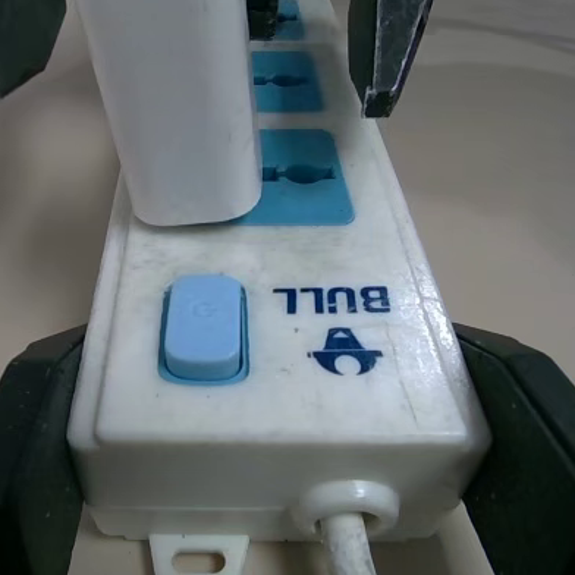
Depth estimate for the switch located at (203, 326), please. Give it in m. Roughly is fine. 0.08 m.
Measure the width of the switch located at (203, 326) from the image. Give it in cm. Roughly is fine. 1 cm.
